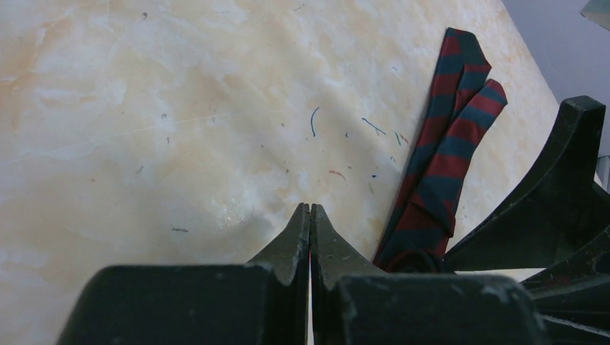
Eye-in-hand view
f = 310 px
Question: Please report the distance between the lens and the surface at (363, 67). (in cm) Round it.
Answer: around 24cm

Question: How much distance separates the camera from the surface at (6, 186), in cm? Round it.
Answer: around 11cm

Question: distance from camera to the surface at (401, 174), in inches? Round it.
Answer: around 9in

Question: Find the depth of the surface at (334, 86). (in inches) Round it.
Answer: around 9in

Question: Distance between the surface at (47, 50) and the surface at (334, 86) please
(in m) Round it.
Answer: around 0.16m

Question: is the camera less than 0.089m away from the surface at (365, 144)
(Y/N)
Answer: N

